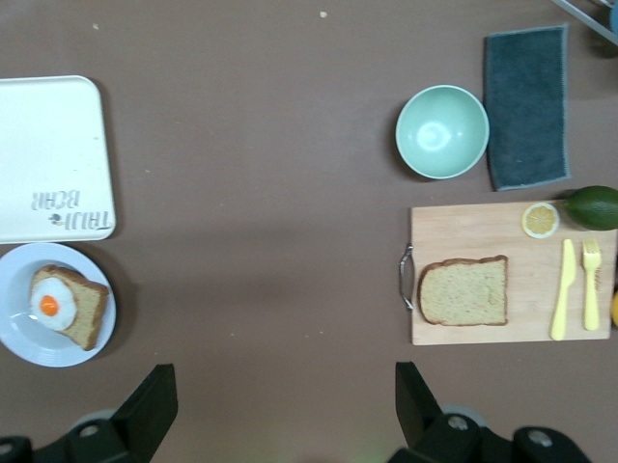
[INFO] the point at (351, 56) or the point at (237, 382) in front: the point at (351, 56)
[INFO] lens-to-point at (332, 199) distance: 0.613 meters
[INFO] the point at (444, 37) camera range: 0.568 meters
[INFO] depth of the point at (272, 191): 0.614 meters
